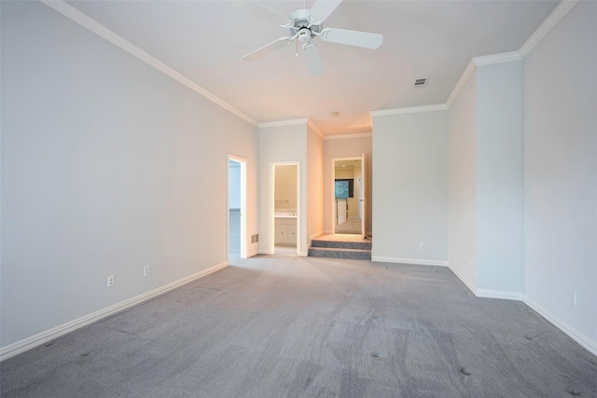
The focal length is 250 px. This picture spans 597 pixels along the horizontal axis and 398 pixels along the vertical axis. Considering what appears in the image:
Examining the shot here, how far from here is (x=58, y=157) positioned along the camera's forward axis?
219cm

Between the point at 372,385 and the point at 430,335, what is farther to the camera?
the point at 430,335

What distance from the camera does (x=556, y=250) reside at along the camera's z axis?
237 centimetres

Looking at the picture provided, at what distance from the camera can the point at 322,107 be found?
4703 mm

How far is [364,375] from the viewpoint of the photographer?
171cm

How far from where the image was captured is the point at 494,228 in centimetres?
308

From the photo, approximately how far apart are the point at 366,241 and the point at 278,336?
3.69 meters

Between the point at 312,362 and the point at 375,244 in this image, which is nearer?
the point at 312,362

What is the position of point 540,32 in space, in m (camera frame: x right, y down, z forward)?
(2.47, -1.70, 2.55)

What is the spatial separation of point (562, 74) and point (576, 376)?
2479mm

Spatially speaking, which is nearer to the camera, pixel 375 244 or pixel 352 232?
pixel 375 244

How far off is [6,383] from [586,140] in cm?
453

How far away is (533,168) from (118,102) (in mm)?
4589

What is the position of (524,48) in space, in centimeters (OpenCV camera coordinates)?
(258, -171, 285)

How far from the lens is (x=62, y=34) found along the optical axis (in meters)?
2.23

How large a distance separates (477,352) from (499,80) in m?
3.08

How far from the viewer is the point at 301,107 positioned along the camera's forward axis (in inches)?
185

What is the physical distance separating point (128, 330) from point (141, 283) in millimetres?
732

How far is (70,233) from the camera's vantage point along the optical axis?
227cm

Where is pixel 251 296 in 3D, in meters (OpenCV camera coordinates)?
(-0.59, 1.23, 3.14)

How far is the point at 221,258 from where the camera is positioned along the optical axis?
443cm

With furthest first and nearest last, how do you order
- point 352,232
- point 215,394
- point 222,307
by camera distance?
1. point 352,232
2. point 222,307
3. point 215,394

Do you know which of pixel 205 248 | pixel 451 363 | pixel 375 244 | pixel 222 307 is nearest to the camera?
pixel 451 363
